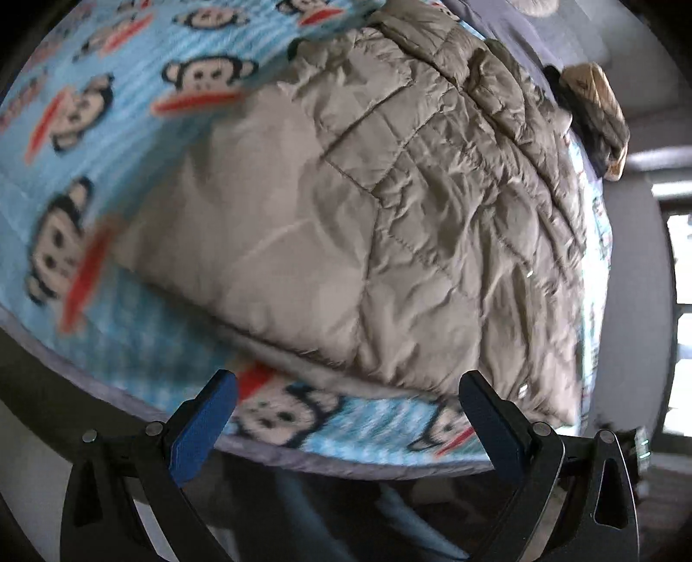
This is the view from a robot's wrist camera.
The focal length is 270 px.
What distance separates the spot at pixel (196,393) from the camera? (Unit: centimeters) Just the number. 11.5
From this vantage point, how far off is the spot at pixel (376,458)? (Unit: centimeters) Just the number. 16.4
What distance separates the taupe quilted puffer coat at (347,208) from the camera? (Unit: centimeters) Just the number. It may not be in the frame, in which case answer absent. 13.4
